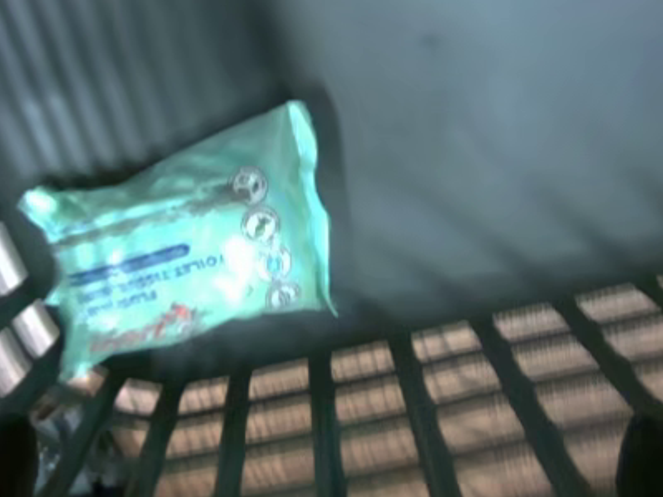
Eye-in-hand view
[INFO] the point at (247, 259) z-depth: 20 cm
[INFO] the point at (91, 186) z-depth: 22 cm
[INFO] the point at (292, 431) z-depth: 21 cm
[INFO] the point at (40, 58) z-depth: 20 cm
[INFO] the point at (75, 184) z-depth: 22 cm
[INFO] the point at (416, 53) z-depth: 21 cm
